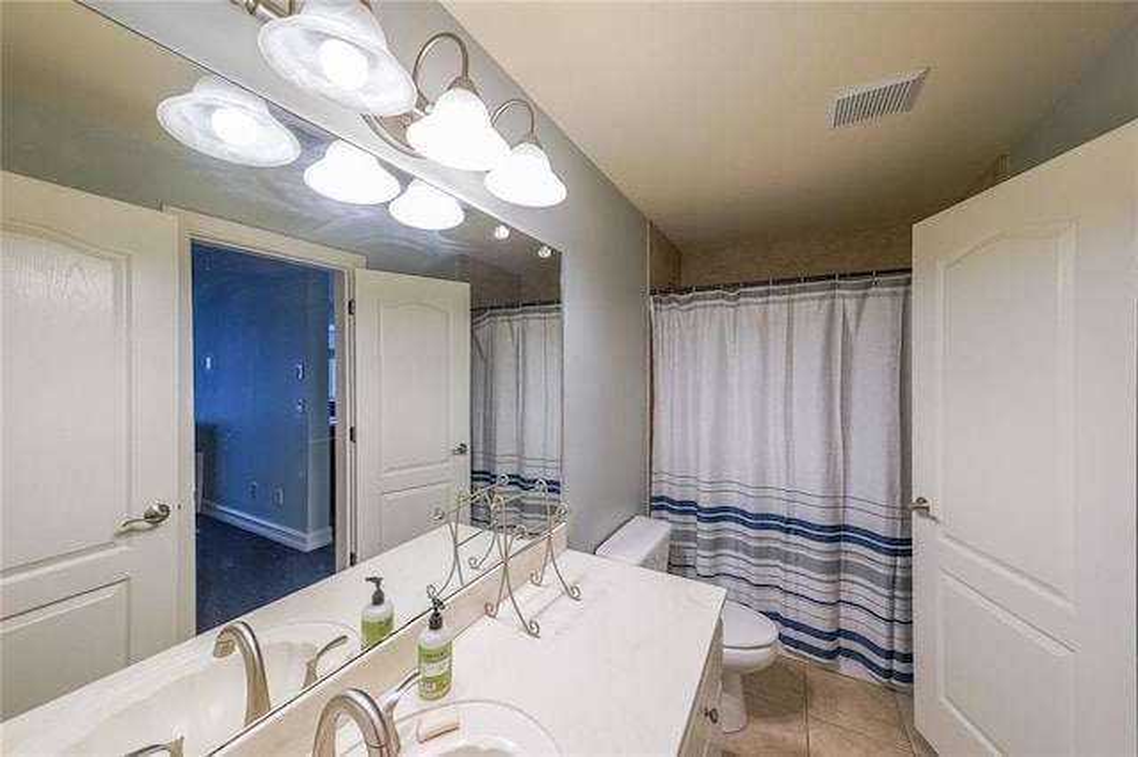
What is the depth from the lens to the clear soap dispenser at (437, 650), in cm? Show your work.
Opposite edges: (435, 598), (434, 700)
Real span parallel to the image plane ≈ 18.9 cm
Span in pixels = √((435 − 434)² + (700 − 598)²) = 102 px
Focal length ≈ 410 px
Depth = focal length × real span ÷ span in pixels = 410 × 18.9 ÷ 102 = 76.0 cm
